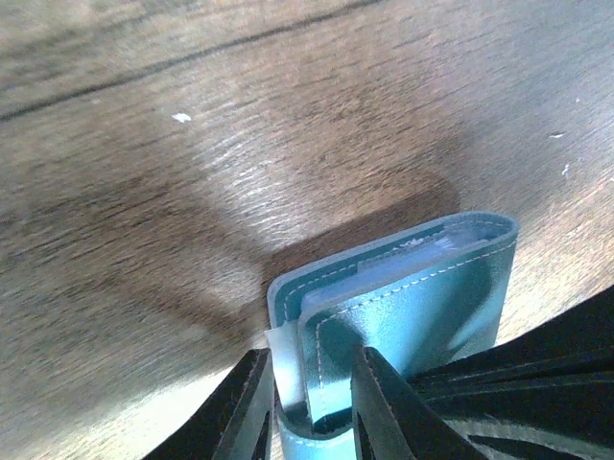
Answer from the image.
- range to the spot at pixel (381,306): 3.6 inches
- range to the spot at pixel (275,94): 3.0 inches
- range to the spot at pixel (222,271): 3.4 inches
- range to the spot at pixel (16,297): 2.7 inches
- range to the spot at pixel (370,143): 3.7 inches
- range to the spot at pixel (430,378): 4.3 inches
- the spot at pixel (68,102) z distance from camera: 2.4 inches
